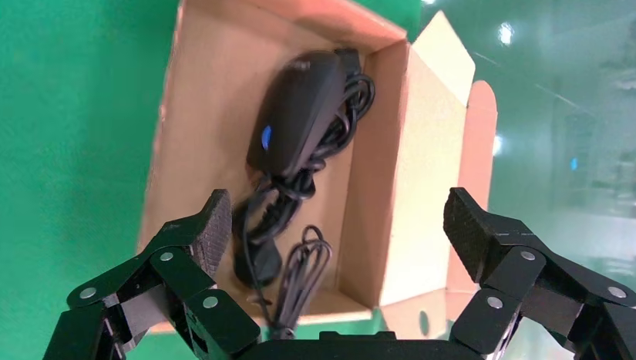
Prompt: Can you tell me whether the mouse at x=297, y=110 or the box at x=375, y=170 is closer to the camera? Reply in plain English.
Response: Closer: the mouse

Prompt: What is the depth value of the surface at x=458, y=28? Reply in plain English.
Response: Somewhere near 40.7 cm.

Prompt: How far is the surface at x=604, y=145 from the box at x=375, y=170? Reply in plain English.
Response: I get 64.5 cm.

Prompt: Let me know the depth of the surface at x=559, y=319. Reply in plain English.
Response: 9.5 cm from the camera.

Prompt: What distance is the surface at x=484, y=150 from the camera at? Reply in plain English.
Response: It's about 44.1 cm away.

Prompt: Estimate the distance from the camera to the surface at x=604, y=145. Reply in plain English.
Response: It's about 67.1 cm away.

